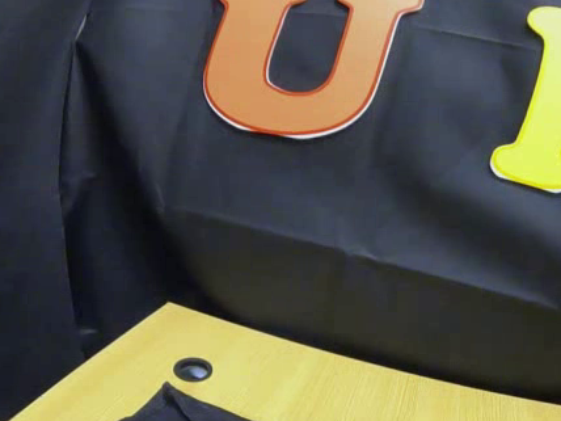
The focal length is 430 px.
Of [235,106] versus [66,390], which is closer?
[66,390]

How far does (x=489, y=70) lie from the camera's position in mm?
480

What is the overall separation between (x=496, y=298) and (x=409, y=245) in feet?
0.490

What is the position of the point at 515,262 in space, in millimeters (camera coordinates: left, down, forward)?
(-312, 72, 492)

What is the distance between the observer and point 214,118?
25.52 inches

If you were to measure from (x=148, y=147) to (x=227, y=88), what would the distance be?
0.568ft

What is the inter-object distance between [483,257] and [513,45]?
1.113ft

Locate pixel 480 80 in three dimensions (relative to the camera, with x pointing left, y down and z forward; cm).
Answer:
(-24.5, -20.6, 48.7)

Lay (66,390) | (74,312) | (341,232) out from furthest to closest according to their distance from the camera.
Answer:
(74,312), (341,232), (66,390)

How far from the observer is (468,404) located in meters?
0.493

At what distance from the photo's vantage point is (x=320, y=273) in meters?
0.608

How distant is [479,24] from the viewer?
1.568ft

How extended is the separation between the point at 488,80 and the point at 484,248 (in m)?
0.260

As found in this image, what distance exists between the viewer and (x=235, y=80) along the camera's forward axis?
629mm

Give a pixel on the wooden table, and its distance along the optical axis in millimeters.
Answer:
(397, 419), 459 millimeters

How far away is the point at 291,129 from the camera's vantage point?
59.9 cm

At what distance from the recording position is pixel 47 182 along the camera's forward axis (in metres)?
0.717

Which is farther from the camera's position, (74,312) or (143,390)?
(74,312)
